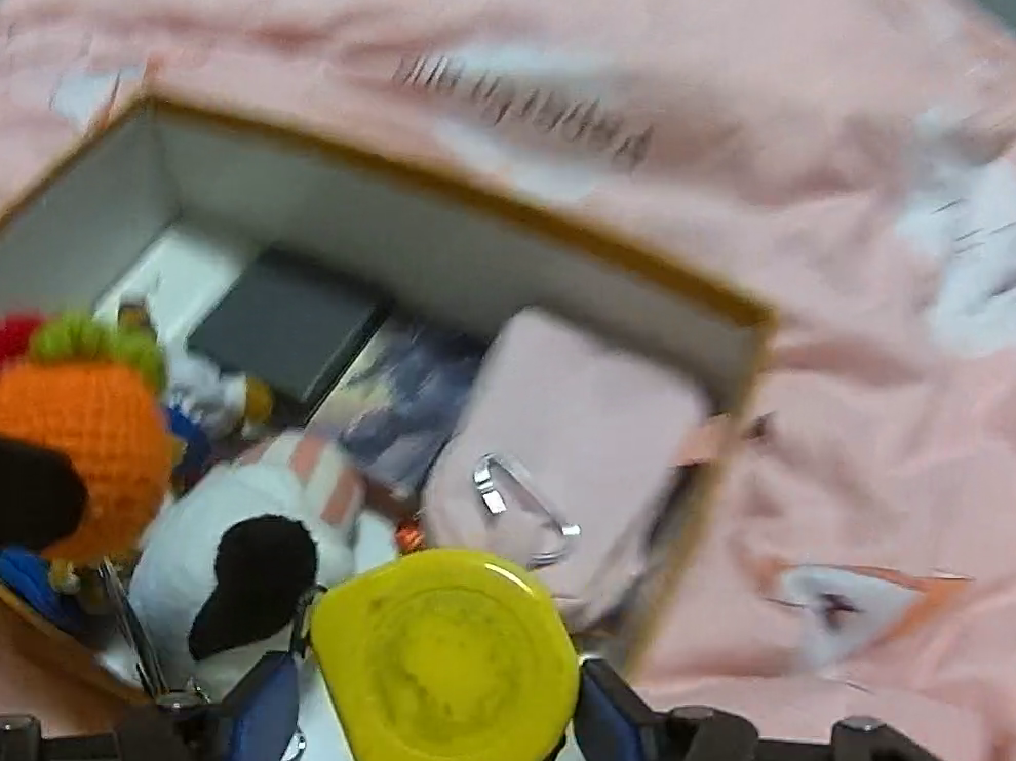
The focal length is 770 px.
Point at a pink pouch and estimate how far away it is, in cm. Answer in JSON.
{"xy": [556, 470], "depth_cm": 26.9}
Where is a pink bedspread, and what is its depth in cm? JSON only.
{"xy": [995, 511], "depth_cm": 31.2}
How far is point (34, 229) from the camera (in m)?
0.30
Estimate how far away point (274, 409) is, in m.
0.33
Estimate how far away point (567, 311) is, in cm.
29.2
